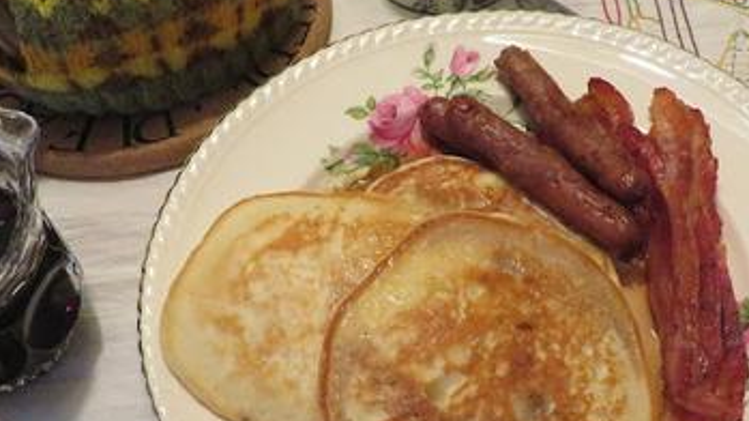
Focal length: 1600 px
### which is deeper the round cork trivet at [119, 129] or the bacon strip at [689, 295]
the round cork trivet

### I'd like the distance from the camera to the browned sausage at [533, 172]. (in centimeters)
62.1 centimeters

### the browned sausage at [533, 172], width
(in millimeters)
20 millimeters

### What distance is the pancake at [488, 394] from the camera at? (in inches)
22.0 inches

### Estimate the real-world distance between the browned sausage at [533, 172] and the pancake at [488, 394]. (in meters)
0.102 meters

